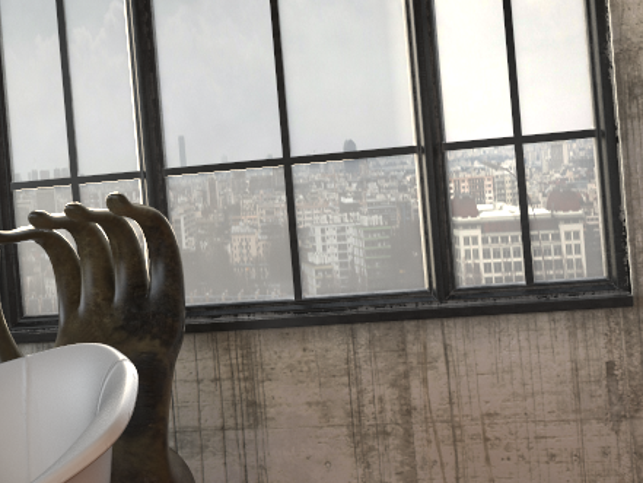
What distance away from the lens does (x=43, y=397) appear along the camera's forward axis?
393cm

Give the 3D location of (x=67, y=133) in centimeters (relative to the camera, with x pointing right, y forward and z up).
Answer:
(-103, 520, 44)

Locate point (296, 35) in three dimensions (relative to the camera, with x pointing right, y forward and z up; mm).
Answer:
(-96, 4987, 796)

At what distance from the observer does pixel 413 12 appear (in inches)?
191

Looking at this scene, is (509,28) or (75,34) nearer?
(509,28)

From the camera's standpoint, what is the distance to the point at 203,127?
200 inches

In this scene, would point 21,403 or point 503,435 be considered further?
point 503,435

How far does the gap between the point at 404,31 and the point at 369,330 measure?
1139mm

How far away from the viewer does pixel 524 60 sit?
4.81m

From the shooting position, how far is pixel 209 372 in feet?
16.5

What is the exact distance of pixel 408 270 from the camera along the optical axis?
4.94 m

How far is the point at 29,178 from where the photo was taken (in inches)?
207

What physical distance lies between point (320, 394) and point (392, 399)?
28cm

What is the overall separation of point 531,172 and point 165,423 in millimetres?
1631

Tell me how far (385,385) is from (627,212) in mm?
1094

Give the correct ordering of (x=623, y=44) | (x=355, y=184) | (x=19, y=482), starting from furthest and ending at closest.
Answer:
(x=355, y=184), (x=623, y=44), (x=19, y=482)

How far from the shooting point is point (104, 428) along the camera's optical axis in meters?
3.31

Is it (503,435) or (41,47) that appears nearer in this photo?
(503,435)

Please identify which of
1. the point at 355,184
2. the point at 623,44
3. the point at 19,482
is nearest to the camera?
the point at 19,482

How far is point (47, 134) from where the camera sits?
5.23 m

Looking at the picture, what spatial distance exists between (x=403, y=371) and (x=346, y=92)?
42.6 inches

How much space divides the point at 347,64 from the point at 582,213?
41.3 inches

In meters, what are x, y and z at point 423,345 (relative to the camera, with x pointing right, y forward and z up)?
(0.38, 4.83, -0.38)
